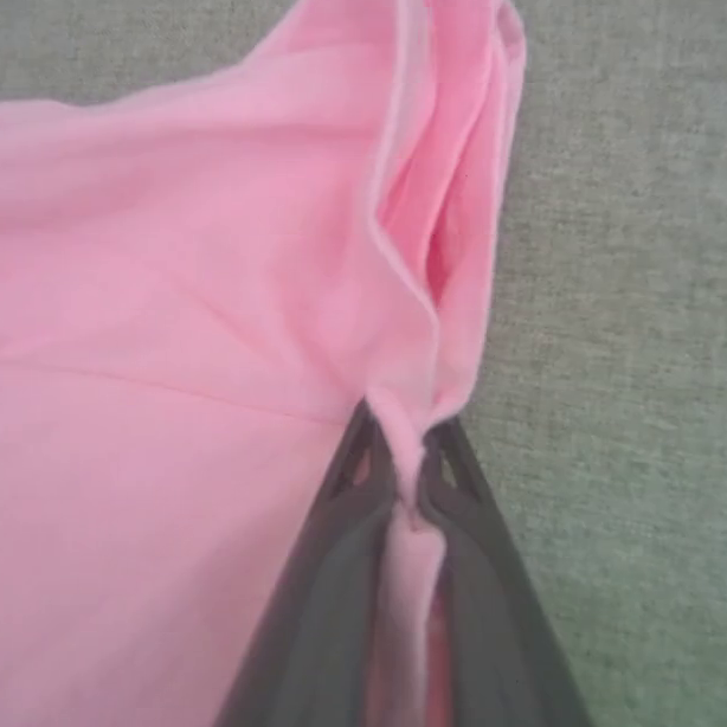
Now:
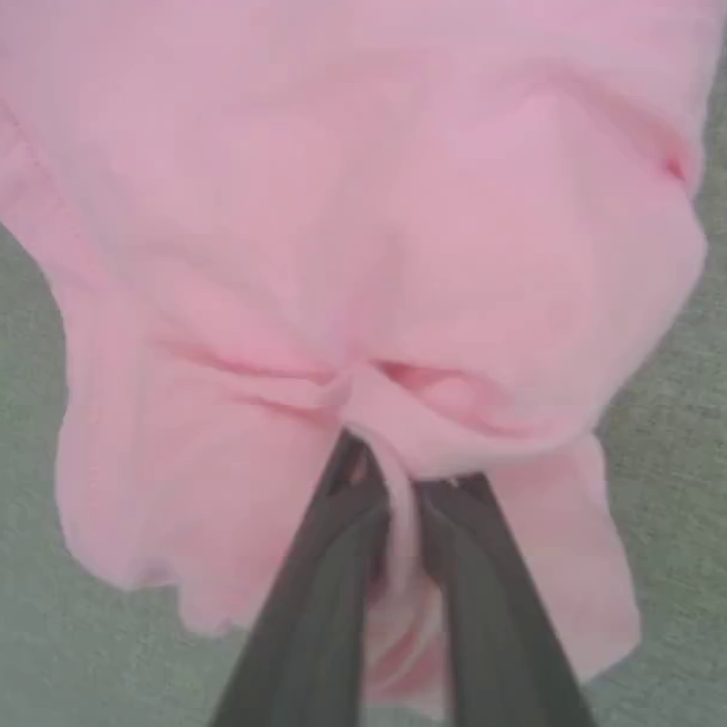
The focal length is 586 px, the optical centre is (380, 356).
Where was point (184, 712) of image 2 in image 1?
out of view
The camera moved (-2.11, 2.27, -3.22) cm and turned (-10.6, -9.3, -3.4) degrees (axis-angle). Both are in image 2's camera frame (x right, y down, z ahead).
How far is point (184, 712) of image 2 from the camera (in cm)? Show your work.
Same point in image 1: out of view, so can't triangulate
Depth ≈ 18.2 cm
